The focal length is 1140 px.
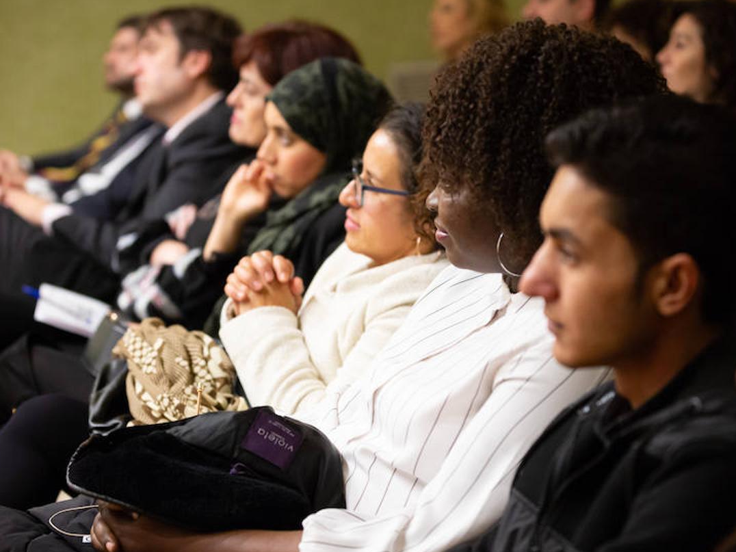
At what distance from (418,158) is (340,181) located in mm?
470

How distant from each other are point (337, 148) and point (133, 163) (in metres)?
1.53

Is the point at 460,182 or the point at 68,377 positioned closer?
the point at 460,182

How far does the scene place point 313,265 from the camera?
231 centimetres

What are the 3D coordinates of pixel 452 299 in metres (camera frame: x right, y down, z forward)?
(0.12, 0.03, 1.62)

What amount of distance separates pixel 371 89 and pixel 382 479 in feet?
4.01

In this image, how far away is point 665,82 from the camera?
1.43 m

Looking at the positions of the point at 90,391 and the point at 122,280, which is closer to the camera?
the point at 90,391

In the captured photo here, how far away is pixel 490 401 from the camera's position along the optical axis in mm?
1299

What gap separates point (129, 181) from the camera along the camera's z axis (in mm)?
3753

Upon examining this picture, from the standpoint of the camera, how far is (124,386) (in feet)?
6.51

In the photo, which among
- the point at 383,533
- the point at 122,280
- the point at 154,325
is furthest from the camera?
the point at 122,280

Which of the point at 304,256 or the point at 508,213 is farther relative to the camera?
the point at 304,256

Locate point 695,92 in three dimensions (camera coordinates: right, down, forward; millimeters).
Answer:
(884, -494, 3043)

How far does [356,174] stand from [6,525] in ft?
2.75

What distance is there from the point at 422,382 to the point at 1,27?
4811mm

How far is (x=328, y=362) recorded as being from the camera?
1.94 metres

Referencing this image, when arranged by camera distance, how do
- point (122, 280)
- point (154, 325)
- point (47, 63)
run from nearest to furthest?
point (154, 325)
point (122, 280)
point (47, 63)

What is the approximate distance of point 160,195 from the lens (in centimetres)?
323

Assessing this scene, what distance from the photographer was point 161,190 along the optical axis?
129 inches

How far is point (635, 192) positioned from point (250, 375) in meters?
1.01

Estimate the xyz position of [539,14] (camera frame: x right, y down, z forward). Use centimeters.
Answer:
(61, -94, 407)

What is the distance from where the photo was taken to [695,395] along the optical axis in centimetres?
106
